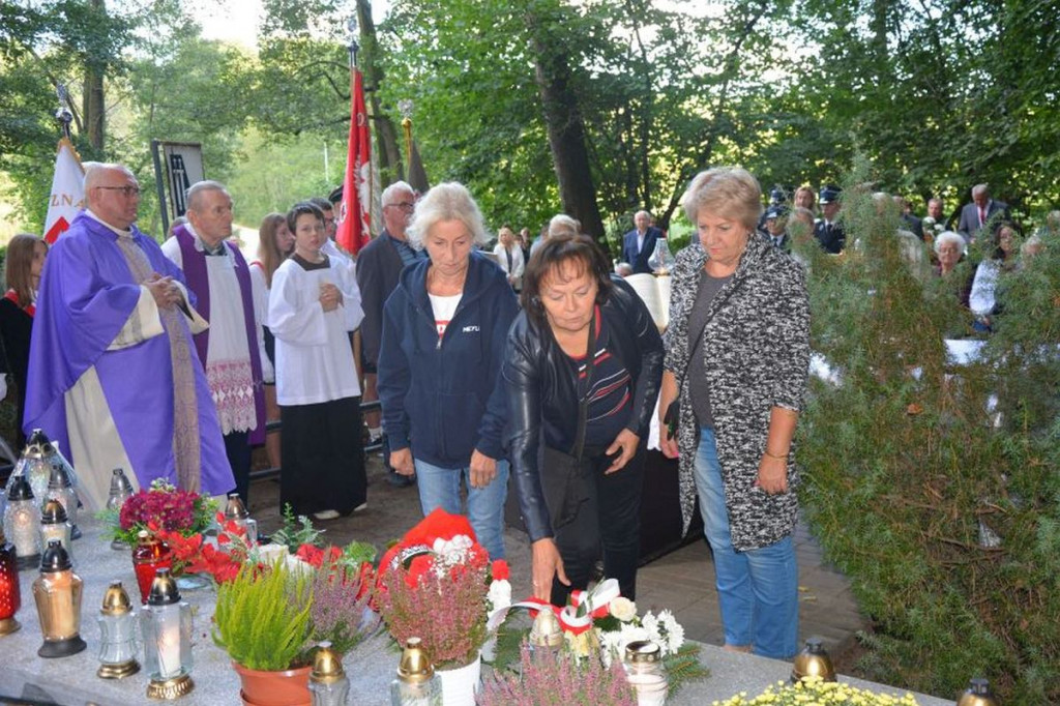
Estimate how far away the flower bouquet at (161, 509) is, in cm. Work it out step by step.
Edges: (103, 523), (220, 502)
Actual size: about 37.0 cm
Size in the image = sqrt((220 - 103)^2 + (523 - 502)^2) = 119 px
Focal length: about 1110 px
Depth = focal length * actual size / size in the image = 1110 * 37.0 / 119 = 345.1 cm
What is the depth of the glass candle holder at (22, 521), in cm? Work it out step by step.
Edges: (19, 474), (23, 569)
Actual size: about 31.2 cm
Size in the image = sqrt((23 - 19)^2 + (569 - 474)^2) = 95 px
Depth = focal length * actual size / size in the image = 1110 * 31.2 / 95 = 364.5 cm
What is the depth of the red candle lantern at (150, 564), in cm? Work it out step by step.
Edges: (147, 530), (143, 604)
Actual size: about 21.0 cm
Size in the image = sqrt((147 - 143)^2 + (604 - 530)^2) = 74 px
Depth = focal length * actual size / size in the image = 1110 * 21.0 / 74 = 315.0 cm
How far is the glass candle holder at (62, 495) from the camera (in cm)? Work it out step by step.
Edges: (51, 465), (81, 536)
Actual size: about 27.8 cm
Size in the image = sqrt((81 - 51)^2 + (536 - 465)^2) = 77 px
Depth = focal length * actual size / size in the image = 1110 * 27.8 / 77 = 400.8 cm
